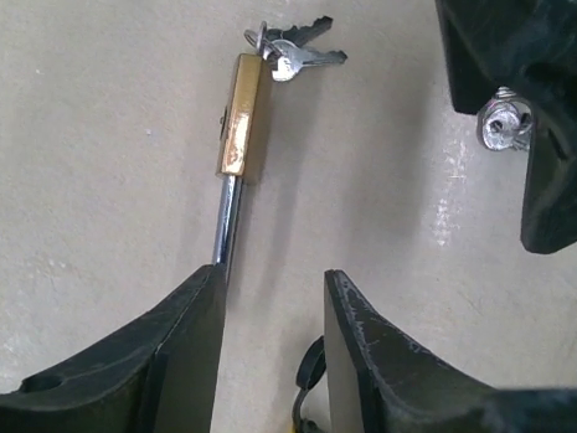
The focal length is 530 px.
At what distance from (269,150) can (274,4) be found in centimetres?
7.0

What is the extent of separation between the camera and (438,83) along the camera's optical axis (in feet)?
0.83

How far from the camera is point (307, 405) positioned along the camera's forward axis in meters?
0.25

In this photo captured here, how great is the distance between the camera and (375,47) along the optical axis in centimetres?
25.1

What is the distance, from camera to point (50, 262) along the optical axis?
246mm

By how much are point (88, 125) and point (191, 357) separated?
0.558 feet

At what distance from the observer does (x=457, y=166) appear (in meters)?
0.25

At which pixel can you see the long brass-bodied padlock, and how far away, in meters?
(245, 117), 0.193 meters

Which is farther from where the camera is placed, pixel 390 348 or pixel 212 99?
pixel 212 99

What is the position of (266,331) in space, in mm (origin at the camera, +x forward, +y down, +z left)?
(250, 53, 10)

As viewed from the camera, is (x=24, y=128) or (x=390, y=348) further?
(x=24, y=128)

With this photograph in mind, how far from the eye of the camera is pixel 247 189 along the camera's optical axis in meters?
0.25

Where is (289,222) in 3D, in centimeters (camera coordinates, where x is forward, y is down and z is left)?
(25.0, 0.3, -0.1)

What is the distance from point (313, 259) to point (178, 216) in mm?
66

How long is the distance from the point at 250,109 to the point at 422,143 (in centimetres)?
9.8

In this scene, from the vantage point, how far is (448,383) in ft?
0.24

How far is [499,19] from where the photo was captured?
80 millimetres
